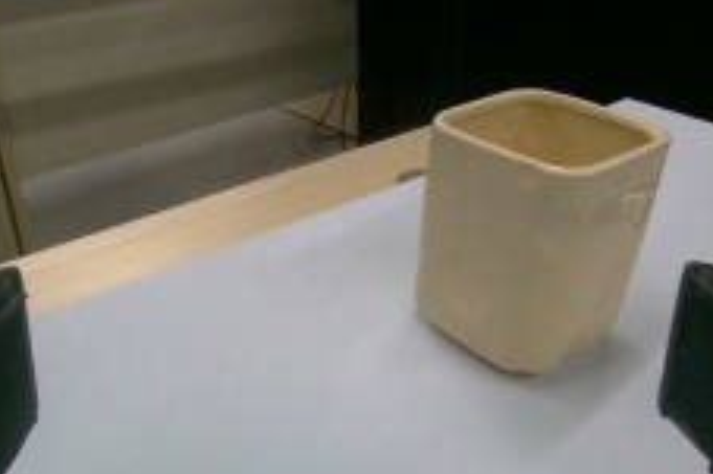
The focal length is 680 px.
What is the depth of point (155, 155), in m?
1.991
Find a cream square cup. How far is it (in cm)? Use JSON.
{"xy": [560, 277], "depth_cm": 27.9}
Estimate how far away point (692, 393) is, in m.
0.077
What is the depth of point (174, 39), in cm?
155.1
